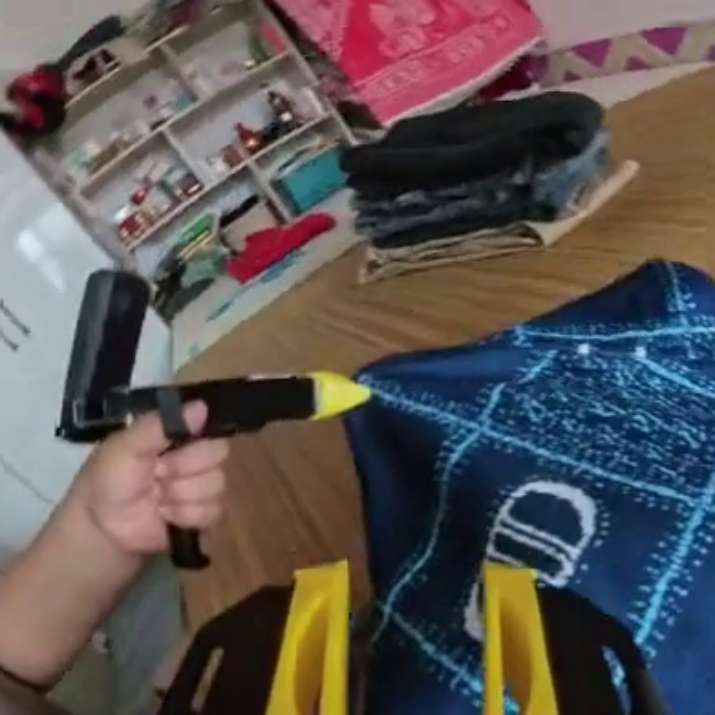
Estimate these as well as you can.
pixel x=21, y=481 camera distance (metres):
2.37
range to pixel x=136, y=205 (metres):
2.84
pixel x=222, y=233 distance from viewpoint (metres):
2.92
distance camera to pixel x=249, y=214 (metres):
2.93
